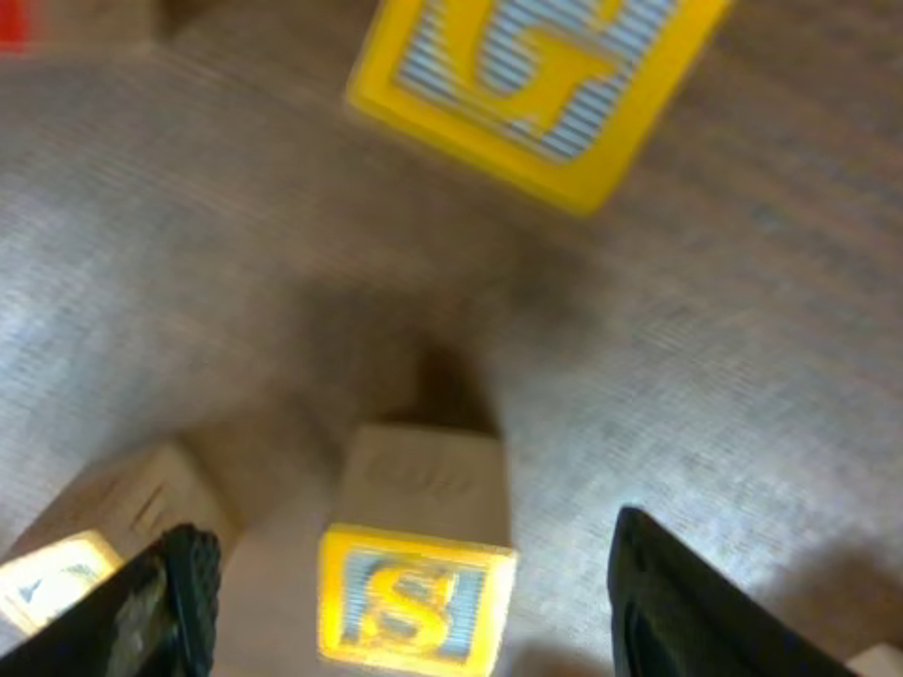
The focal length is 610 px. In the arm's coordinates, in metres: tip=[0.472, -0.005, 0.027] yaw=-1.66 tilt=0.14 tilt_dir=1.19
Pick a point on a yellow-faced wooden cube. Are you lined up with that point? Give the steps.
Yellow-faced wooden cube: pixel (418, 557)
Where the gripper would land: (387, 548)
Error right in the image: about 0.005 m
Error up in the image: about -0.001 m
Image right, in the arm's axes = (cos(yaw), sin(yaw)) = (cos(-1.66), sin(-1.66)) = (-0.089, -0.996)
Image up, in the arm's axes = (-sin(yaw), cos(yaw)) = (0.996, -0.089)
Move = error right * image right + error up * image up = 0.005 * (-0.089, -0.996) + (-0.001) * (0.996, -0.089) = (-0.001, -0.005) m
Goal = tip + move = (0.472, -0.005) + (-0.001, -0.005) = (0.471, -0.010) m
Length of the move = sqrt((-0.001)^2 + (-0.005)^2) = 0.005 m
Lined up (within 0.02 m)? 0.005 < 0.02, so yes
